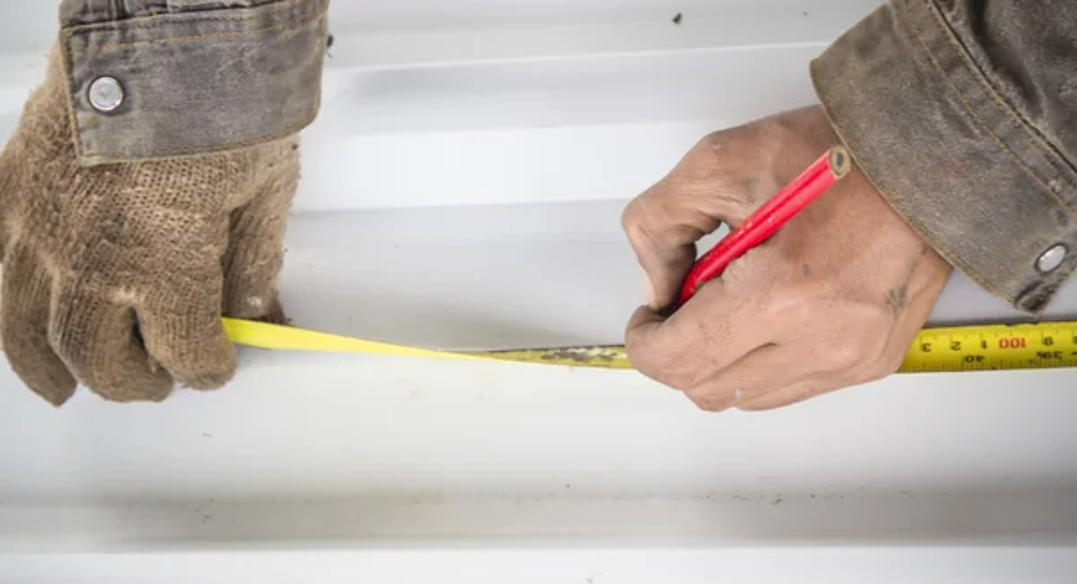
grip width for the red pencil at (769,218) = 9mm.
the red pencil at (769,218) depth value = 487mm.
